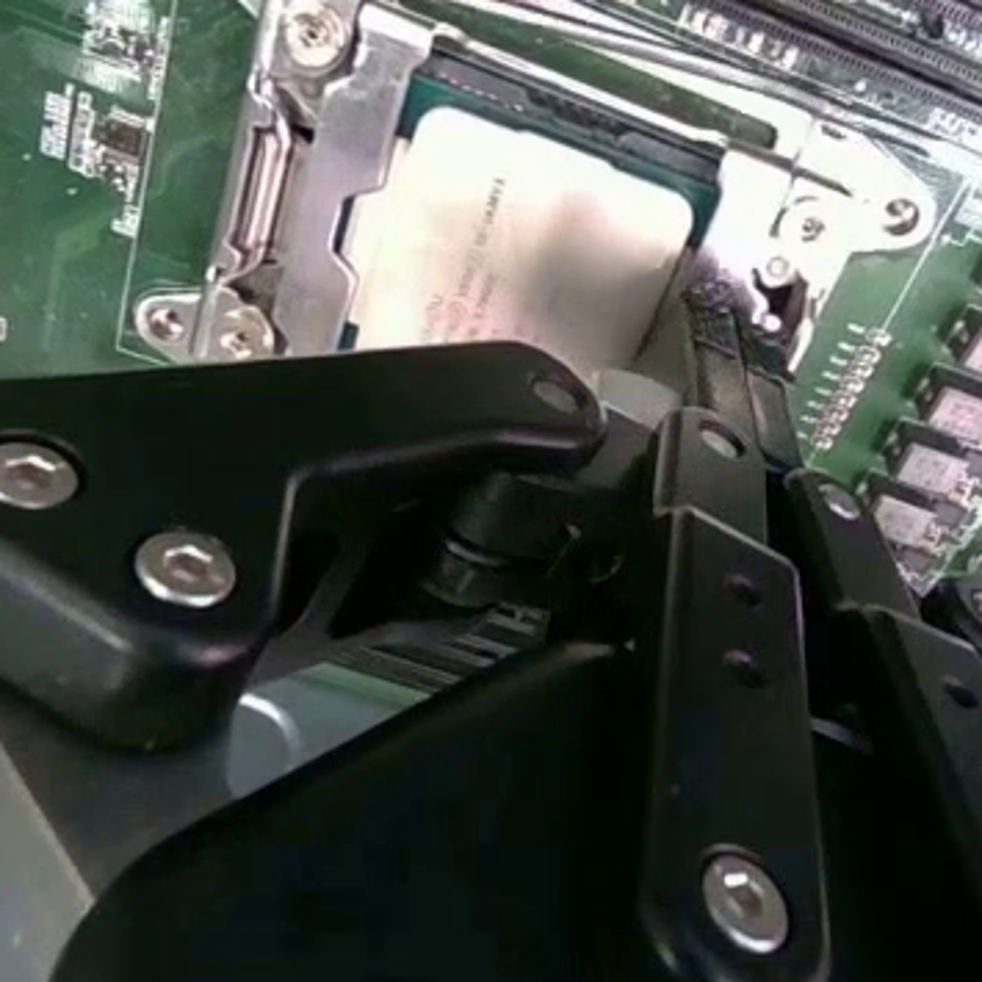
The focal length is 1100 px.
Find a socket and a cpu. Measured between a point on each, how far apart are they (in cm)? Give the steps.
Socket: pixel (291, 156), depth ≈ 14.6 cm
Cpu: pixel (507, 247), depth ≈ 14.9 cm
Difference across the image ≈ 3.1 cm
Depth difference = 14.9 - 14.6 = 0.3 cm
Straight-line distance = √(difference across the image² + depth difference²) = √(3.1² + 0.3²) = 3.1 cm
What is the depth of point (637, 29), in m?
0.140
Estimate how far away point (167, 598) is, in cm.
6.9
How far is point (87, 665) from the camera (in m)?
0.067
